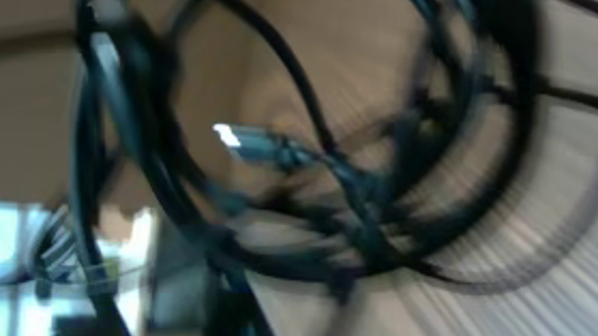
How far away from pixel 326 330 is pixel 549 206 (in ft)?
1.003

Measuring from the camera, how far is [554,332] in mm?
341

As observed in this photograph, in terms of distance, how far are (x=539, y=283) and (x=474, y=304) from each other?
2.38 inches

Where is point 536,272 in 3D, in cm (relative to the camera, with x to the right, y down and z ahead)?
(12.4, 5.4, 35.4)

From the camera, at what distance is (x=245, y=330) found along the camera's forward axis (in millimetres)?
2312

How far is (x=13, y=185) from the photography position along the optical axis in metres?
0.880

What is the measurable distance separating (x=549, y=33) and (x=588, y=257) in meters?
0.117

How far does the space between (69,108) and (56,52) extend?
0.069 metres

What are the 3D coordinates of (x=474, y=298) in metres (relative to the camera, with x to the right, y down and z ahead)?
(0.103, 0.076, 0.405)

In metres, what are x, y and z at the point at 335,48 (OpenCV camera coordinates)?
(0.034, -0.107, 0.614)

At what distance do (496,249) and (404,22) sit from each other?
19.1 centimetres

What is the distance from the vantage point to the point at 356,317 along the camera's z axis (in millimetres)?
555

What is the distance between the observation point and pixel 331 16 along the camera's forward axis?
629 millimetres

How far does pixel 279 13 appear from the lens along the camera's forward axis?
0.770m

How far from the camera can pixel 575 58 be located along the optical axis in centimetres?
32.9

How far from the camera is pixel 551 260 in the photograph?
34.3 centimetres

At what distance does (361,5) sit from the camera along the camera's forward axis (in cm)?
56.9
